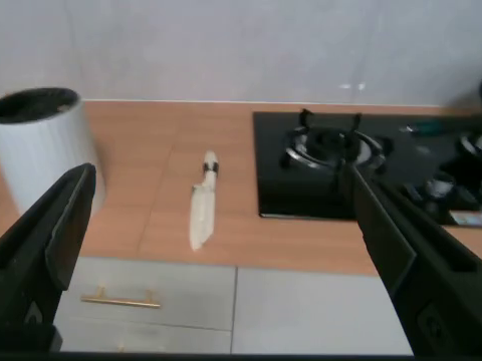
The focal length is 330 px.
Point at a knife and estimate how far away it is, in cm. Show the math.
Position in the image: (202, 196)
Edges: (191, 199), (215, 201)
Size in pixels = √((215 - 191)² + (201 - 199)²) = 24 px
Actual size ≈ 4.2 cm
Distance = focal length · actual size / size in pixels = 330 · 4.2 / 24 = 57.8 cm
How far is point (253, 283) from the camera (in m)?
0.53
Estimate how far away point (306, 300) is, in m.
0.54
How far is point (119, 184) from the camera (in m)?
0.64
